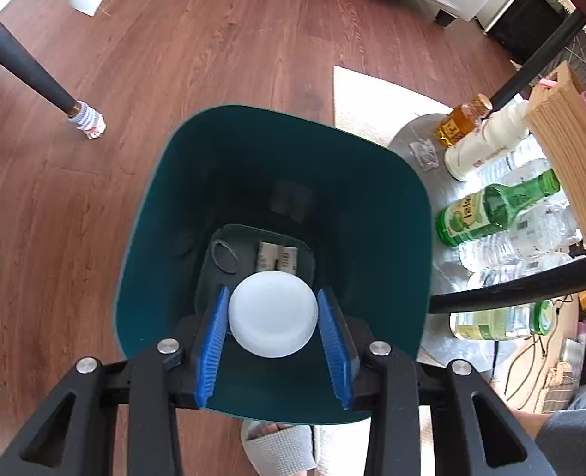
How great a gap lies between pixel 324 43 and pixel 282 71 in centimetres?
18.4

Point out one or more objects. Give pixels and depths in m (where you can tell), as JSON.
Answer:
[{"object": "round white plastic lid", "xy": [272, 313], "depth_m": 0.118}, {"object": "open dark green trash bin", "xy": [164, 211], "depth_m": 0.218}, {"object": "table leg", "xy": [21, 63]}]

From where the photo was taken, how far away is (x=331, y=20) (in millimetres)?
664

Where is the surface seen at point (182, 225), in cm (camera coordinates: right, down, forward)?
(-11.8, -1.3, 28.6)

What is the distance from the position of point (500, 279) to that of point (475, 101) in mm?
284

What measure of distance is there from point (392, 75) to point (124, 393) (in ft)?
2.731

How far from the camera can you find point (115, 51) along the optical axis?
19.58 inches

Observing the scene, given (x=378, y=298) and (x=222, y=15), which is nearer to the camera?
(x=378, y=298)

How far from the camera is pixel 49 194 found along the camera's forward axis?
40.1 cm

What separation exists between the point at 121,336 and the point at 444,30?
1.393 meters

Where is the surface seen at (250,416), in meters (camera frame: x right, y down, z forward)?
(-0.026, 0.118, 0.159)

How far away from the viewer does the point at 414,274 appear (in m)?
0.228

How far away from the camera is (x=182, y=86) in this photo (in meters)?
0.511

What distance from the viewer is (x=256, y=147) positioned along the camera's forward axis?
0.258 m

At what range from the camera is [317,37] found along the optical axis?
62.8cm

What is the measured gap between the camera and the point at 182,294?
1.123ft

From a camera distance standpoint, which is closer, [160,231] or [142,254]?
[142,254]

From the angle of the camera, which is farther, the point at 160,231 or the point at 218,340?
the point at 160,231
